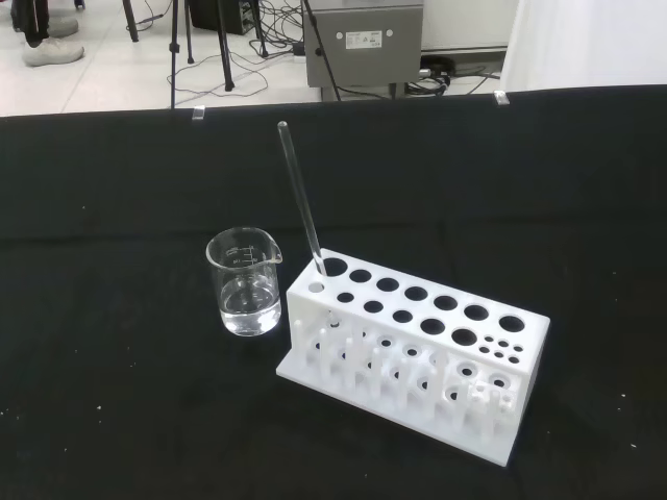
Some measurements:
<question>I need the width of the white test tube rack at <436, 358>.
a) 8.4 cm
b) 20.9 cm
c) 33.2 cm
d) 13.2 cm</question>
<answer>d</answer>
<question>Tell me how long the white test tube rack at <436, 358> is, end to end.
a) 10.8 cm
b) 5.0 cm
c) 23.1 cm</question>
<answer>c</answer>
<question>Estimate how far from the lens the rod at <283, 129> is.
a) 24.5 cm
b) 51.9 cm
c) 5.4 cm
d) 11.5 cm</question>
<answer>b</answer>
